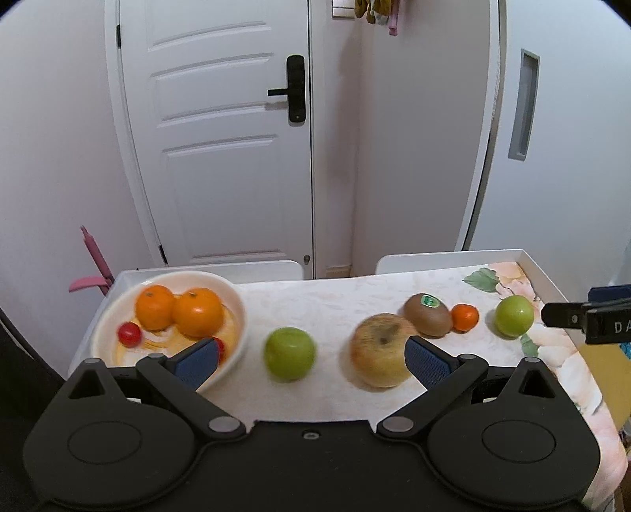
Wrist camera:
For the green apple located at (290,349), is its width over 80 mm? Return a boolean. False
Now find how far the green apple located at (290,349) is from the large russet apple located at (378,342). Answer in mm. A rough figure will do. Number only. 83
